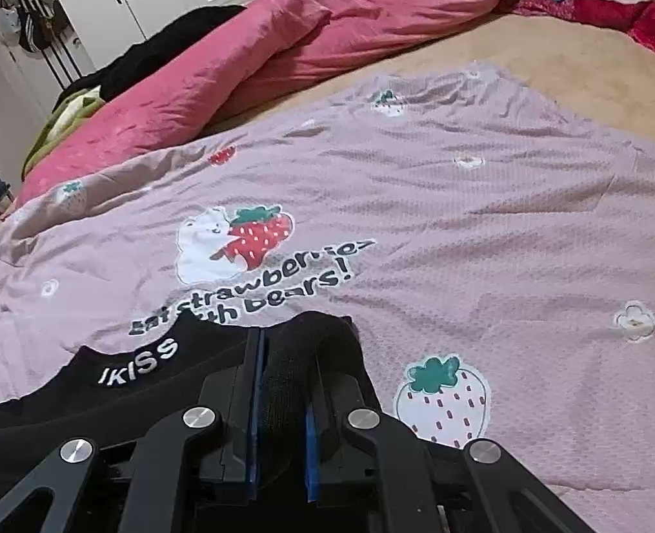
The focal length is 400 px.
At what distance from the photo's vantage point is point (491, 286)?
0.272 meters

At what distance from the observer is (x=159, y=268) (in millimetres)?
440

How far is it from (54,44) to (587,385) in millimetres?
3513

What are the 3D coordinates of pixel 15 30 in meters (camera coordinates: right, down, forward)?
(-2.391, -1.839, 1.937)

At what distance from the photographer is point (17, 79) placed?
2.253 m

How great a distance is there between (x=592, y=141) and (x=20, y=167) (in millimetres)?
3306

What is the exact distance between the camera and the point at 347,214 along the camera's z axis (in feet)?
1.295

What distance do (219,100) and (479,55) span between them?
0.532 metres

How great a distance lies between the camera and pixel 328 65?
0.780 metres

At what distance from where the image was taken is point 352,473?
6.9 cm

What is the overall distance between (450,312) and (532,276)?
6.8 centimetres

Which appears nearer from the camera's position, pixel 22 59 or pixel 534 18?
pixel 534 18

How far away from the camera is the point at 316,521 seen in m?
0.190

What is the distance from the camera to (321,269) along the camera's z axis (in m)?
0.345

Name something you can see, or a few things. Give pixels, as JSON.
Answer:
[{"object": "black garment", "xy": [155, 387]}]

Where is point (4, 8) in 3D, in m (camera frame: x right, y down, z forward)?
(-2.487, -2.027, 1.802)

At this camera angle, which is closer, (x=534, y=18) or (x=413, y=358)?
(x=413, y=358)

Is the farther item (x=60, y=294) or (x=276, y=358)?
(x=60, y=294)
